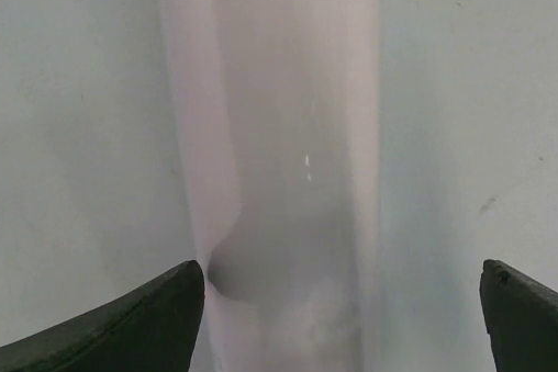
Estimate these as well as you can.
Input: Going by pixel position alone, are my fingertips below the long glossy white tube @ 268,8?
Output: yes
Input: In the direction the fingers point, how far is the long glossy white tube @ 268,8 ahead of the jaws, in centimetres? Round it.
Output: 4
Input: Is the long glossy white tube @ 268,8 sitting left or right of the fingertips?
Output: left
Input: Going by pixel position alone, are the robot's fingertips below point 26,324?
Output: no
